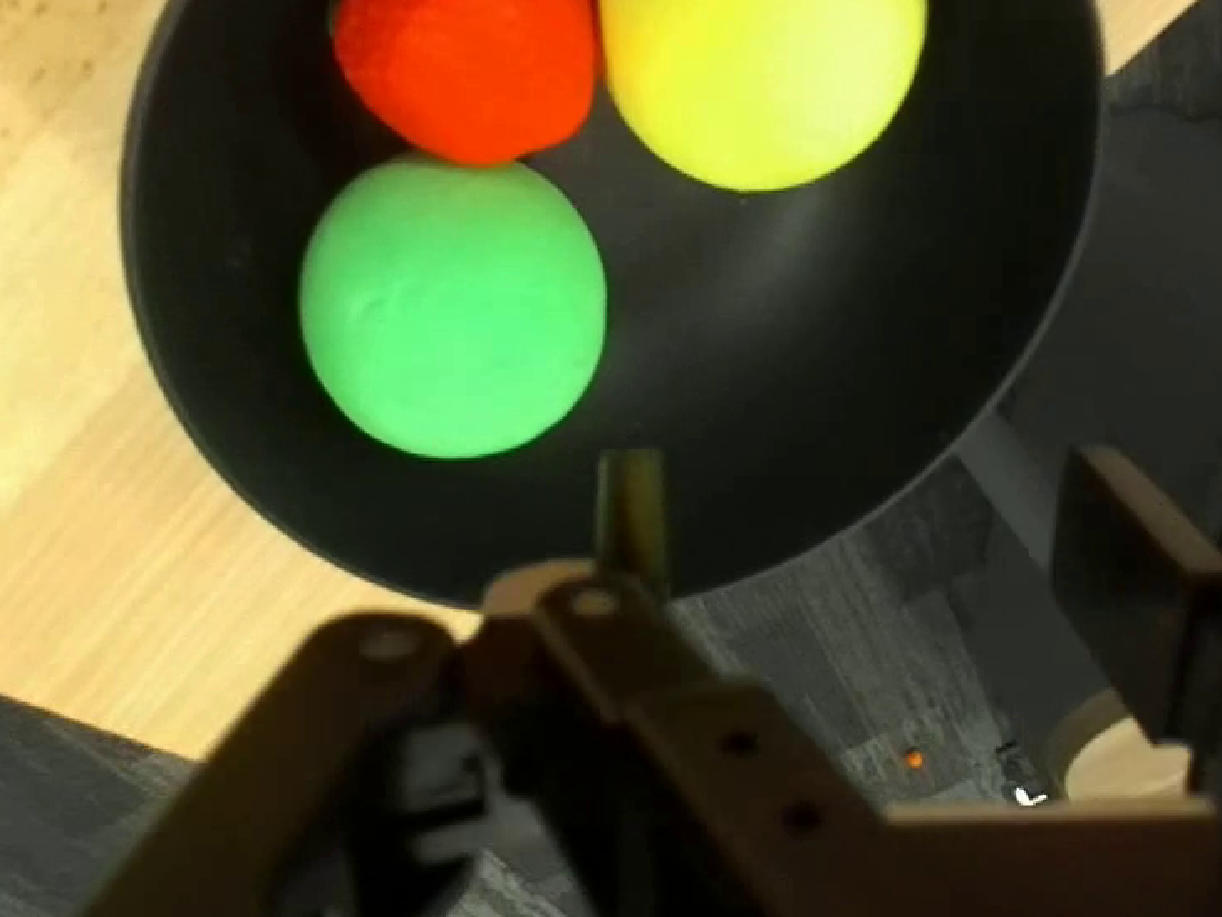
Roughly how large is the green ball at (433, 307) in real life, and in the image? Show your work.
Physical span ≈ 5.5 cm
Endpoints: (301, 296), (603, 322)
Span in pixels = √((603 − 301)² + (322 − 296)²) = 303 px
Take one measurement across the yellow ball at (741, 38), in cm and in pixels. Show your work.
Physical span ≈ 5.2 cm
Endpoints: (604, 38), (922, 38)
Span in pixels = 922 − 604 = 318 px
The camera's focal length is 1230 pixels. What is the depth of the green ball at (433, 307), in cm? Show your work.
Depth = focal length × physical span / span in pixels = 1230 × 5.5 / 303 = 22.3 cm
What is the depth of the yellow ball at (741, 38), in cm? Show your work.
Depth = focal length × physical span / span in pixels = 1230 × 5.2 / 318 = 20.1 cm
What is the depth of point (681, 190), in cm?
27.2
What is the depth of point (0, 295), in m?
0.250
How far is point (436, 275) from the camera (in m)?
0.213
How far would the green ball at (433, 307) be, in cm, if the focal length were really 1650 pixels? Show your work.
Depth = focal length × physical span / span in pixels = 1650 × 5.5 / 303 = 30.0 cm
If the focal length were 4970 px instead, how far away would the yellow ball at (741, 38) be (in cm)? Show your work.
Depth = focal length × physical span / span in pixels = 4970 × 5.2 / 318 = 81.3 cm
